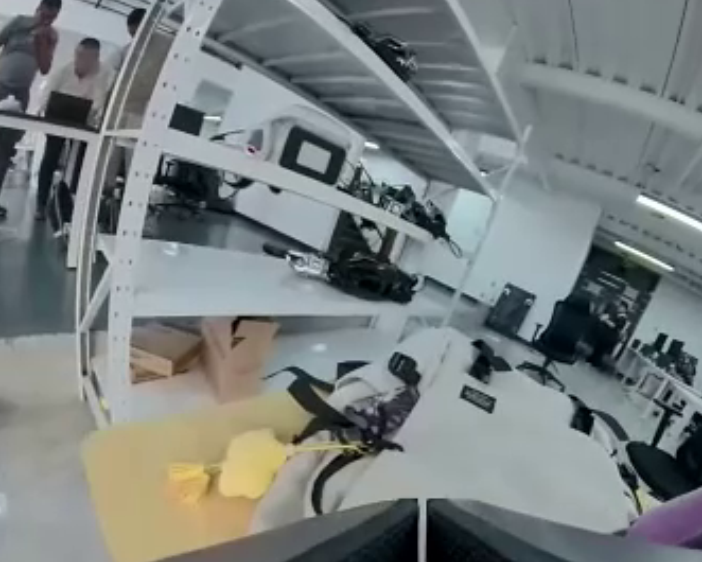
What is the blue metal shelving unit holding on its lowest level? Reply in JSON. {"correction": "The shelving unit is white, not blue.", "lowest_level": "cardboard boxes"}
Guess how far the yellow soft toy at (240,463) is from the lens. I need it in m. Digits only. 0.255
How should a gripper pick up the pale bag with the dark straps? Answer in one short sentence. Grip it firmly by a strap or handle and lift slowly so the straps don't snag.
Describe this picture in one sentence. A tilted wrist-camera view of a workshop or office shows a large pale bag with a yellow charm hanging from it, beside a storage rack, with people and office chairs in the background.
